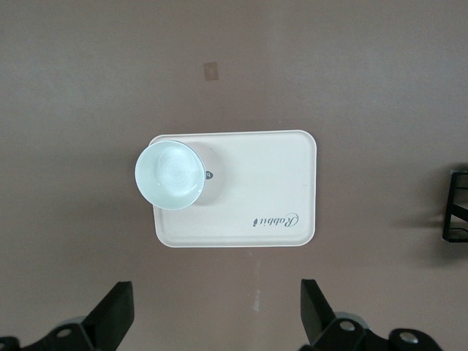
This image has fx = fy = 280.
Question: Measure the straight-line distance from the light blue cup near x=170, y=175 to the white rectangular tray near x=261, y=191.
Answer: approximately 17.2 cm

